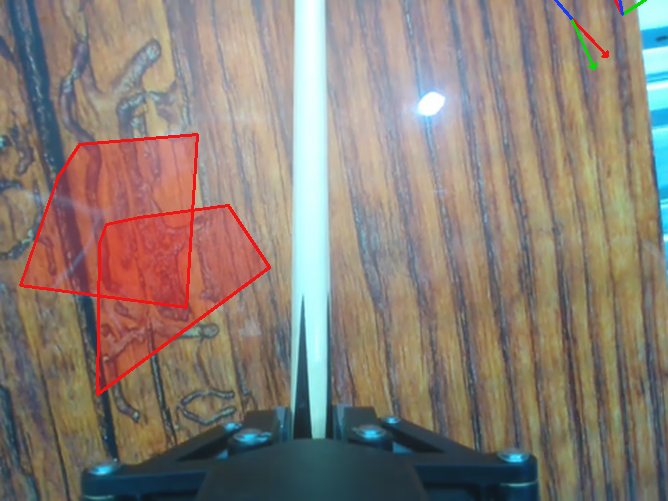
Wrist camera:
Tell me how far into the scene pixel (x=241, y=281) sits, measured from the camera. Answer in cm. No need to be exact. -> 29cm
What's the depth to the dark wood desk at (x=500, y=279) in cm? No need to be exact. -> 32cm
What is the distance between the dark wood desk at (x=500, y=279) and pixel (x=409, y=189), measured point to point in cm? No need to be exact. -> 7cm
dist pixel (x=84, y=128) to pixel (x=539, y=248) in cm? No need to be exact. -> 22cm
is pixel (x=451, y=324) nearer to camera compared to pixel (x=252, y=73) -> No
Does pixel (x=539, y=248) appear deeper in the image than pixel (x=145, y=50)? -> Yes
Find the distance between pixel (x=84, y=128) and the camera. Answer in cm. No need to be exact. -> 27cm
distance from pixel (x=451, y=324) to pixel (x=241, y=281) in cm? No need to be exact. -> 11cm
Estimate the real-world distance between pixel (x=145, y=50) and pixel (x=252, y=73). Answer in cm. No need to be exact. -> 5cm
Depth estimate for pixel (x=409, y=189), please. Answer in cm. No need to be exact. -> 30cm
